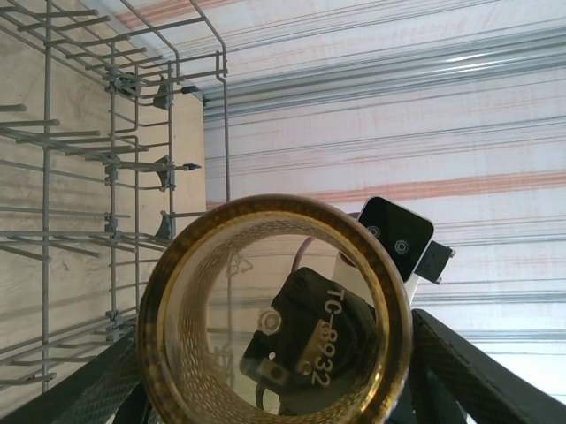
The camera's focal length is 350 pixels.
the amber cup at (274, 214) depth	8.0 cm
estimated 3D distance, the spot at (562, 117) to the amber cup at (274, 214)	82.1 cm
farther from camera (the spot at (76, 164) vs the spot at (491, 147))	the spot at (491, 147)
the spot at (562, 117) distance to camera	66.3 cm
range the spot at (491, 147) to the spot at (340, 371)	73.8 cm
